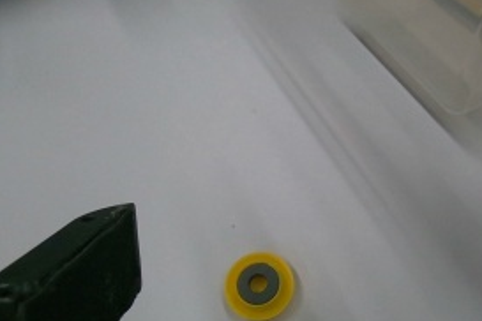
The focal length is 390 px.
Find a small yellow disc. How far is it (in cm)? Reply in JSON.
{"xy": [260, 283], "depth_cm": 16.7}
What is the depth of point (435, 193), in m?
0.186
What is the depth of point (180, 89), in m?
0.235
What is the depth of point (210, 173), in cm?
20.1
